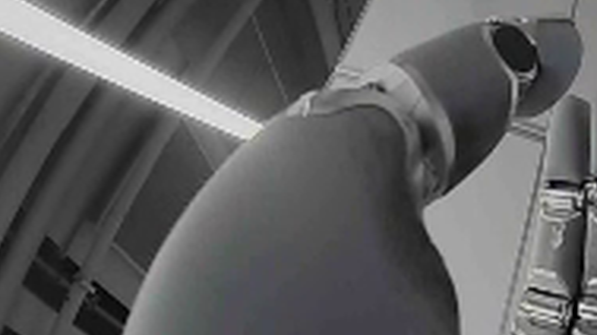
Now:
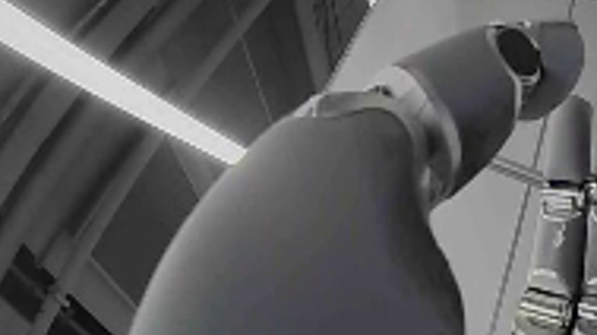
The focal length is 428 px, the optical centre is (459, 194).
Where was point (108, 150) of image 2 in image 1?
[126, 135]
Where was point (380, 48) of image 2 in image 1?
[388, 23]
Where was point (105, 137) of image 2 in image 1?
[123, 123]
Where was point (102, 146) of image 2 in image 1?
[120, 133]
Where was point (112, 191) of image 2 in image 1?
[131, 175]
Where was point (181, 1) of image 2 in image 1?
out of view
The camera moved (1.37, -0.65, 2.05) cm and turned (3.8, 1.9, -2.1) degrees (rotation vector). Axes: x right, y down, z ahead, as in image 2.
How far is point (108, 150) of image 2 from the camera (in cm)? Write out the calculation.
Match in image 1: (126, 135)
Lens distortion: too large to triangulate
Estimated depth ≈ 160.5 cm
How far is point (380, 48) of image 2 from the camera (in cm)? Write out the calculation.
Match in image 1: (388, 23)
Lens distortion: too large to triangulate
Estimated depth ≈ 166.9 cm
